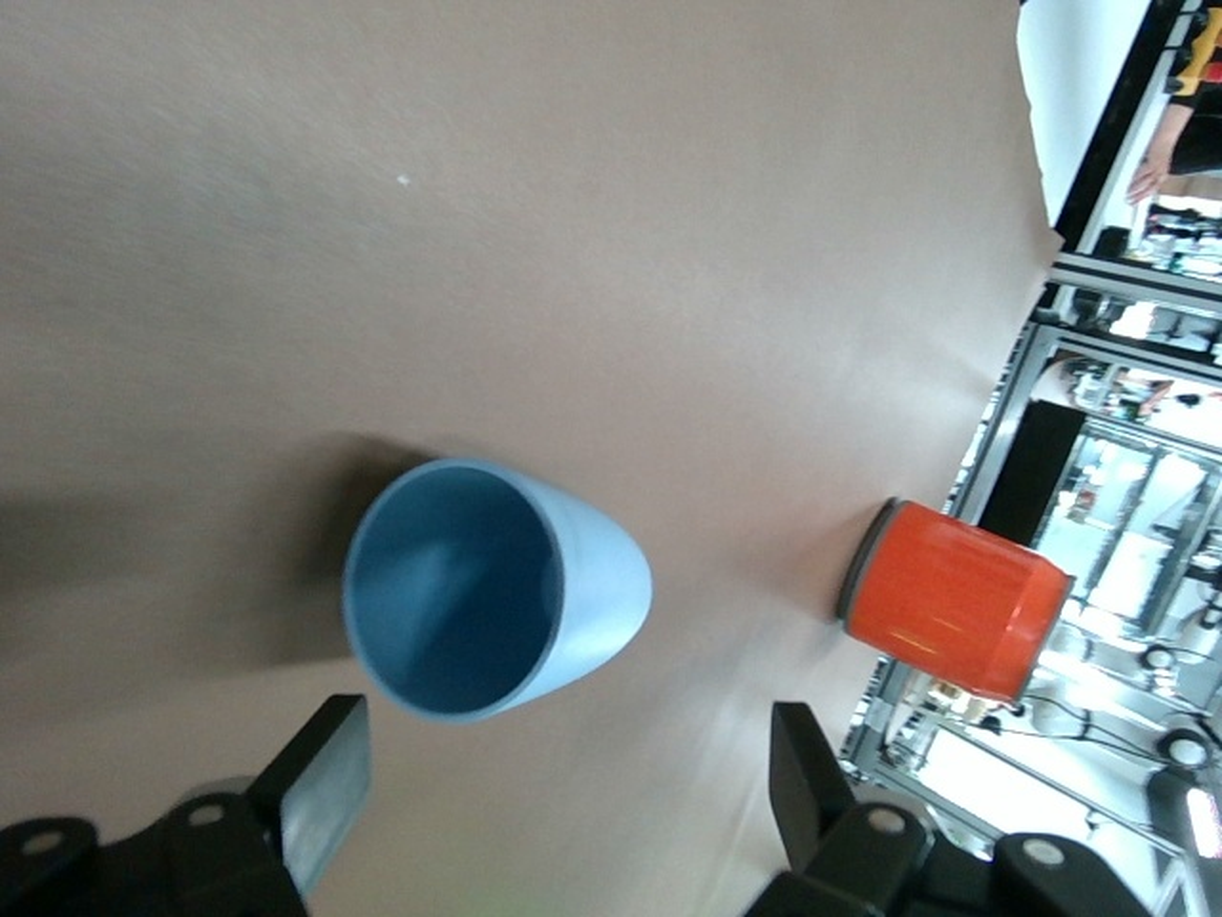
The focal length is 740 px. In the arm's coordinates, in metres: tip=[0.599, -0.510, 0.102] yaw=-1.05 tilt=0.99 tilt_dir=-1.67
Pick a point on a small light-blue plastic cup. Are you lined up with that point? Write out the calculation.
Small light-blue plastic cup: pixel (493, 587)
Spot straight below the gripper: (293, 550)
Gap right in the image ≈ 0.063 m
Gap up in the image ≈ -0.056 m
Image right, in the arm's axes = (cos(yaw), sin(yaw)) = (cos(-1.05), sin(-1.05)) = (0.498, -0.867)
Image up, in the arm's axes = (-sin(yaw), cos(yaw)) = (0.867, 0.498)
Move = gap right · image right + gap up · image up = 0.063 · (0.498, -0.867) + (-0.056) · (0.867, 0.498) = (-0.017, -0.083) m
Target = tip + move = (0.599, -0.510) + (-0.017, -0.083) = (0.582, -0.593) m
Length of the move = √((-0.017)² + (-0.083)²) = 0.085 m
Lined up (within 0.02 m)? 0.085 ≥ 0.02, so no
